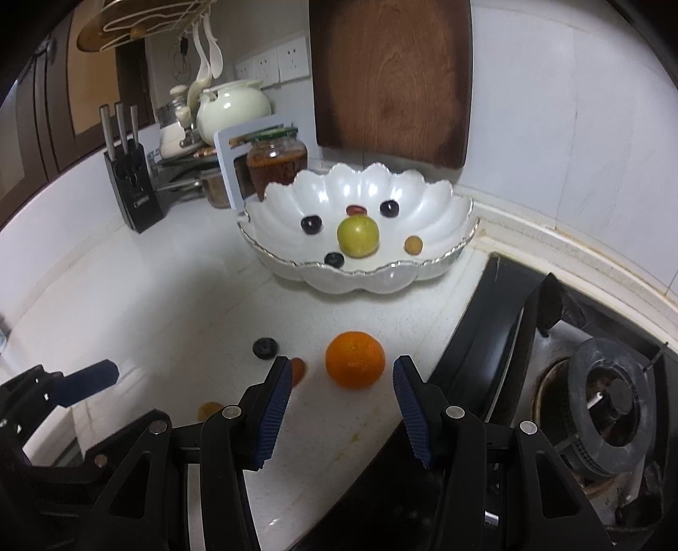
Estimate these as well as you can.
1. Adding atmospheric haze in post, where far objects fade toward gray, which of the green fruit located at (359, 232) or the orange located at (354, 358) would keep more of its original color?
the orange
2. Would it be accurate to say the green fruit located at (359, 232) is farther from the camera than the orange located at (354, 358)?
yes
